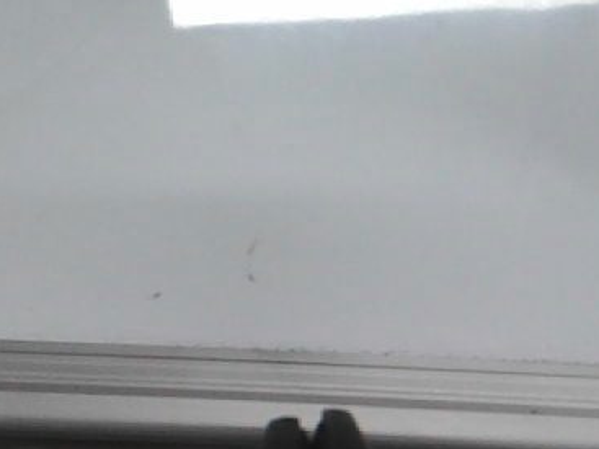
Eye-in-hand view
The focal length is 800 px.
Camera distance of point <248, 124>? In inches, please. 7.6 inches
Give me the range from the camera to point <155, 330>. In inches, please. 7.1 inches
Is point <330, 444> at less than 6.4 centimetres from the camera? no
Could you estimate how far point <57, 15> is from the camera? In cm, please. 20.0 centimetres
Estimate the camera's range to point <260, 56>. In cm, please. 19.6 centimetres
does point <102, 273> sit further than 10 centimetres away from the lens yes
